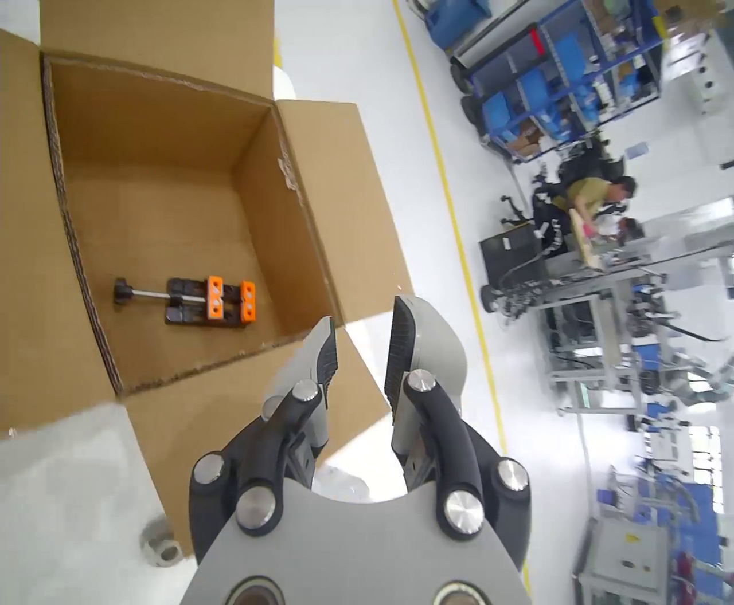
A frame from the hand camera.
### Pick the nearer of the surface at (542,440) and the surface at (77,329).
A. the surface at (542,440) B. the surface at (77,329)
B

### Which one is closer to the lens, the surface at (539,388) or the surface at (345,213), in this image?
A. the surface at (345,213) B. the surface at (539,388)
A

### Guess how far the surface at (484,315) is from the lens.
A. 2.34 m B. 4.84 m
A

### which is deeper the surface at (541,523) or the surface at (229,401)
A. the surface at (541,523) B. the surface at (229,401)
A

